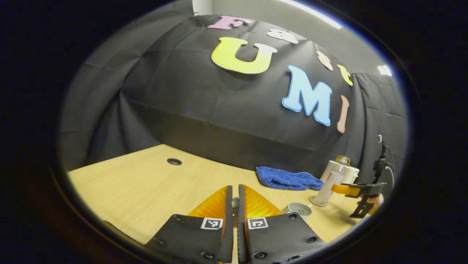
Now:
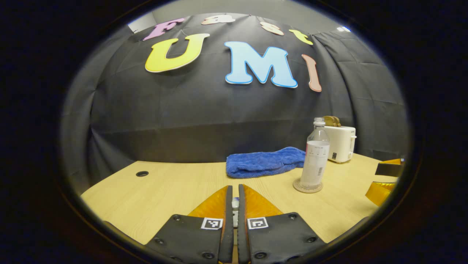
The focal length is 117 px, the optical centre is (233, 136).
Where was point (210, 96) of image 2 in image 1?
[265, 111]
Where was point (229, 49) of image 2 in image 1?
[290, 72]
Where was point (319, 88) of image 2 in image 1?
[342, 130]
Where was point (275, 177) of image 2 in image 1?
[296, 192]
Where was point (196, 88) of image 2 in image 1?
[256, 100]
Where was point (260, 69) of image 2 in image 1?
[309, 101]
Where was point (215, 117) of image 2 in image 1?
[263, 130]
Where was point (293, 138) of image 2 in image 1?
[310, 166]
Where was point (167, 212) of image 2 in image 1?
hidden
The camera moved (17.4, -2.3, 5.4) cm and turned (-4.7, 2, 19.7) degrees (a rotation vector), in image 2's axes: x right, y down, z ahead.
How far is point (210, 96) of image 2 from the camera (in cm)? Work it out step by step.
Same point in image 1: (265, 111)
Lens distortion: too large to triangulate
Depth by eye ≈ 46.7 cm
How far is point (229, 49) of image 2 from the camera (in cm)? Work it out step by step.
Same point in image 1: (290, 72)
Lens distortion: too large to triangulate
Depth by eye ≈ 44.6 cm
